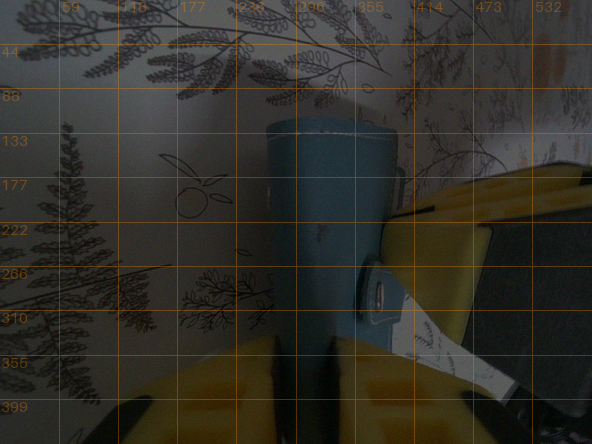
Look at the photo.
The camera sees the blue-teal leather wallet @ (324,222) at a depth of 7.9 centimeters.
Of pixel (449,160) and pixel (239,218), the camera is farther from pixel (449,160).
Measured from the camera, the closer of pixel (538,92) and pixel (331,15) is pixel (331,15).
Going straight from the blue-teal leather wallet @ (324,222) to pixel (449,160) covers 11.9 centimeters.
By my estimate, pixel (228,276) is 10.0 centimeters from the camera.
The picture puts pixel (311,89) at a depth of 11.0 centimeters.
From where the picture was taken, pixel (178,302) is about 9.2 centimeters away.
